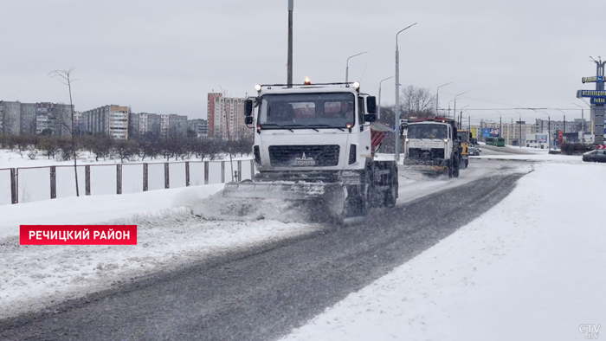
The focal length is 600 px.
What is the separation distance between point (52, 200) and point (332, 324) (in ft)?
38.4

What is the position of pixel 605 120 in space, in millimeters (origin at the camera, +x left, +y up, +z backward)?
(-37482, 6167, -74938)

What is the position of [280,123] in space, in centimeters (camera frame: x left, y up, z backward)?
(47, 101, -1301)

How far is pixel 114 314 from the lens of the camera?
5.77m

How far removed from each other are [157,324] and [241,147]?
42.5m

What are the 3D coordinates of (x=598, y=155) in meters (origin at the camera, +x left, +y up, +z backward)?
(-28.70, 1.47, -58.72)

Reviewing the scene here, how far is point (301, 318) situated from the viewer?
5.57 m

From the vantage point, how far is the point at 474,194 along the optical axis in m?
20.0

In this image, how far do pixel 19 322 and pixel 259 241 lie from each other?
499 cm

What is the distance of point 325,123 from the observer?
1284cm

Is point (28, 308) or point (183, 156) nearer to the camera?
point (28, 308)

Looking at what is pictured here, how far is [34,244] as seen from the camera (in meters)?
9.44

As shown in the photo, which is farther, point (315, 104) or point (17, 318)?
point (315, 104)

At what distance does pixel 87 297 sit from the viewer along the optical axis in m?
6.41

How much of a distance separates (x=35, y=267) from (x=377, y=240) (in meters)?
5.40

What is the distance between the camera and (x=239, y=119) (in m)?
79.1

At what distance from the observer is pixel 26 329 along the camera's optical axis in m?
5.30

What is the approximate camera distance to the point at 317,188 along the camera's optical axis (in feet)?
39.2

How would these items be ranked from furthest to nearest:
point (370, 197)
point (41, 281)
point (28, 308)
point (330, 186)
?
point (370, 197) > point (330, 186) > point (41, 281) > point (28, 308)

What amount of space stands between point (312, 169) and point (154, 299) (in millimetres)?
6875

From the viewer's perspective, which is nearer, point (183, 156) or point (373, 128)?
point (373, 128)

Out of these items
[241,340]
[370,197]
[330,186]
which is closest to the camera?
[241,340]

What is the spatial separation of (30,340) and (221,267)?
3191 mm
